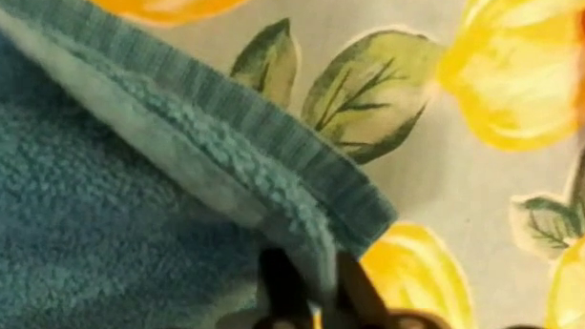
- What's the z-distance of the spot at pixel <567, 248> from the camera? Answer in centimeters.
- Approximately 28.2 cm.
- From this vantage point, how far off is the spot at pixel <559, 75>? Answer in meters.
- Somewhere near 0.267 m.
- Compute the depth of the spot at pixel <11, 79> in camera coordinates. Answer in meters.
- 0.158 m from the camera.
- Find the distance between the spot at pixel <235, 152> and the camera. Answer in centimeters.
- Roughly 16.3 cm.
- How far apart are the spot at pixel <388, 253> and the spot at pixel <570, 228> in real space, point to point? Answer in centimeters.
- Estimated: 8.3 cm.
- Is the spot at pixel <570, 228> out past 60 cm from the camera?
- no
